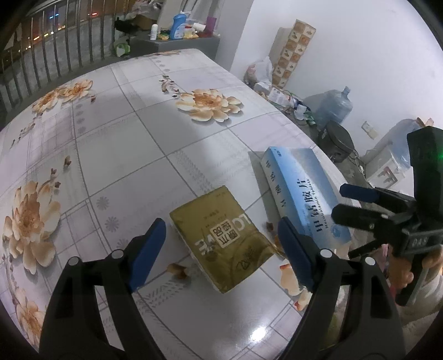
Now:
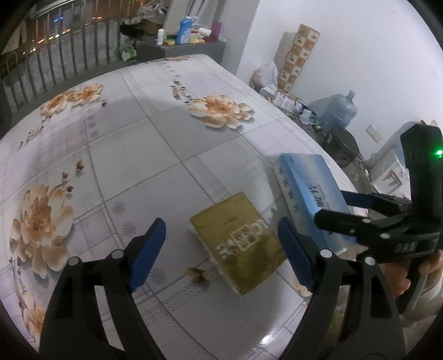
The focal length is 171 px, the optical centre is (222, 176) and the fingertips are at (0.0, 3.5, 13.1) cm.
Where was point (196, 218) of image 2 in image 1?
[176, 213]
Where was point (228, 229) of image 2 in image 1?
[208, 224]
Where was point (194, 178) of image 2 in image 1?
[178, 172]
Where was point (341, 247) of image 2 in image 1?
[332, 245]
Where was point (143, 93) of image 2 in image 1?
[132, 87]
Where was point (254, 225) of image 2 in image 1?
[235, 221]
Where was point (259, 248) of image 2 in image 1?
[240, 244]
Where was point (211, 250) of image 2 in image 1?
[190, 246]
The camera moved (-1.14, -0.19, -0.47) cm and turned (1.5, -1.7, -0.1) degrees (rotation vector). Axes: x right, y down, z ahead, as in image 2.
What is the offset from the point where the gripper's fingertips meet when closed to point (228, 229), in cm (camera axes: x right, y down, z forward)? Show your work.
In image 1: (208, 224)
Lens distortion: small
With the camera's turn undone = (208, 224) rotated by (-1.5, 1.7, 0.1) degrees = (213, 229)
Parallax in x = 213 - 228 = -15 px
Pixels from centre = 213 - 222 = -9 px
Depth = (focal length · move right - pixels from centre · move ahead) / parallax = (171 · (-1.14) - (-9) · (-0.47)) / (-15) = (-194.94 - 4.23) / (-15) = -199.17 / (-15) = 13.3 cm
Right of the camera ≈ 0.5 cm
Down from the camera ≈ 4.3 cm
From the fingertips = (right, down, depth) - fingertips = (0.5, 4.3, 13.3) - (0.0, 3.5, 13.1) = (0.5, 0.8, 0.2) cm
Between the fingers? yes
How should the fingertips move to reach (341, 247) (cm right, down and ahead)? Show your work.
In image 1: (332, 245)
Lens distortion: too large to triangulate
Estimated depth ≈ 12.7 cm
Right of the camera ≈ 11.8 cm
Down from the camera ≈ 7.1 cm
From the fingertips = (right, down, depth) - fingertips = (11.8, 7.1, 12.7) - (0.0, 3.5, 13.1) = (11.8, 3.6, -0.4) cm
Between the fingers? no
